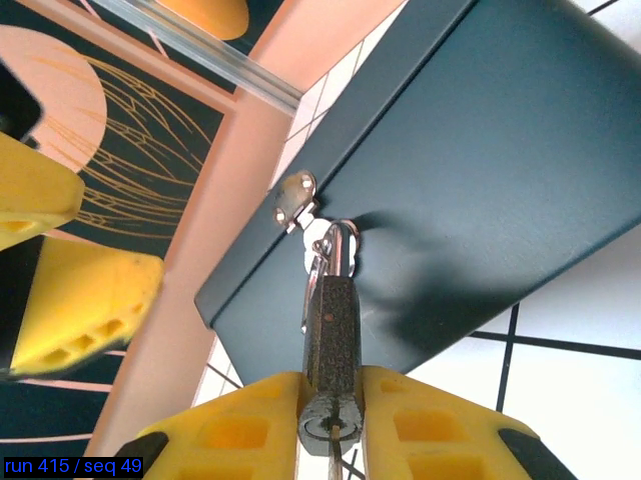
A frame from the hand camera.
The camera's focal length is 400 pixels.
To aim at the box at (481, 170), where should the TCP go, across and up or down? right by 3.6 cm / up by 4.7 cm
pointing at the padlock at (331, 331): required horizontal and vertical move right by 0.0 cm / up by 2.2 cm
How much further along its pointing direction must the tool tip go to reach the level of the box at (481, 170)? 2.3 cm
